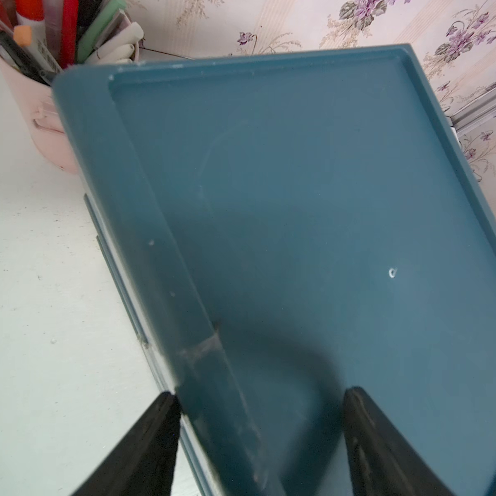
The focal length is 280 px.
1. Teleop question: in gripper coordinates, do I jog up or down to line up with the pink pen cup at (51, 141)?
up
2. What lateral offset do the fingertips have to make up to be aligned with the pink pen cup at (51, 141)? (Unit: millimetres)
left 178 mm
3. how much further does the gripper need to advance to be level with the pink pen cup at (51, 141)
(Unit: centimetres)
approximately 18.3 cm
